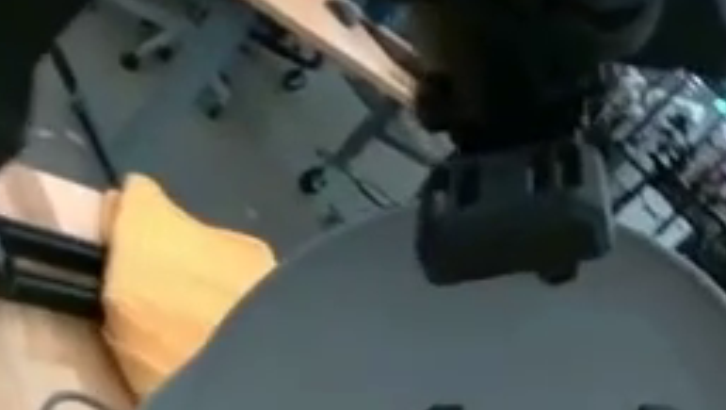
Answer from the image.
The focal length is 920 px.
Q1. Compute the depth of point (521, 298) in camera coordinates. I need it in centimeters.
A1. Around 36.9 cm

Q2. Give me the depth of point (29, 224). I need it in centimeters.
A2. Around 73.9 cm

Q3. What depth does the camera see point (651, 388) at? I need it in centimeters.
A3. Around 37.1 cm

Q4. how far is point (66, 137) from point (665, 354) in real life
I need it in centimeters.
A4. Around 241.6 cm

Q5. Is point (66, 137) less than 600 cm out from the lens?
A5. Yes

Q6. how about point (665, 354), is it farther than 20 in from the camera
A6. No

